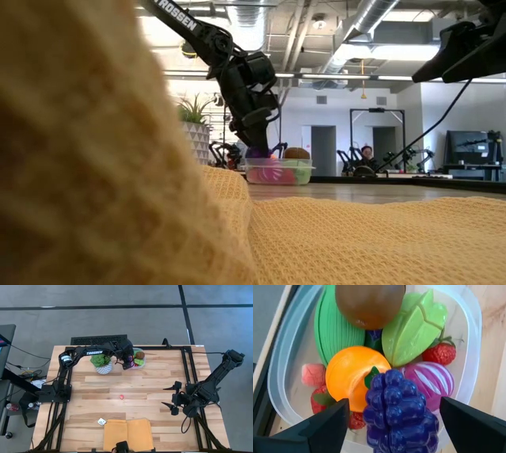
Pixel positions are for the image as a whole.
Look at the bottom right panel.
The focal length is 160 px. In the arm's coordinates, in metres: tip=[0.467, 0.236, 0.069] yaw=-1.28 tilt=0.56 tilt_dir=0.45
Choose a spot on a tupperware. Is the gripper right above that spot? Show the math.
Tupperware: at (467, 370)
Where the gripper would land: (394, 404)
Offset right in the picture ≈ 0.061 m
Offset up in the picture ≈ 0.028 m
Picture right, in the arm's axes = (cos(yaw), sin(yaw)) = (cos(-1.28), sin(-1.28)) = (0.287, -0.958)
Picture up, in the arm's axes = (-sin(yaw), cos(yaw)) = (0.958, 0.287)
Move = offset right × picture right + offset up × picture up = 0.061 × (0.287, -0.958) + 0.028 × (0.958, 0.287) = (0.044, -0.050) m
New position = tip + move = (0.467, 0.236) + (0.044, -0.050) = (0.511, 0.186) m
Length of the move = √(0.044² + (-0.050)²) = 0.067 m
Lined up (within 0.02 m)? 0.067 ≥ 0.02, so no
